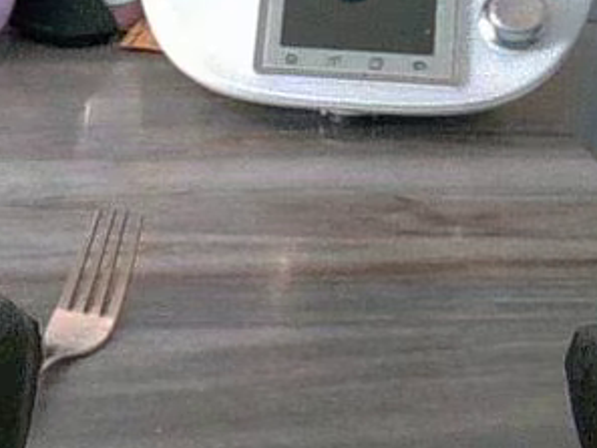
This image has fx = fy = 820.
What's the spatial distance between pixel 342,310 and the fork at pixel 87,288?
Around 3.9 in.

Let me know how far beyond the fork at pixel 87,288 pixel 310,69 sits along the viewing direction.
Around 7.1 in.

At what distance from the camera does pixel 342,310 appear?
Around 12.3 in.

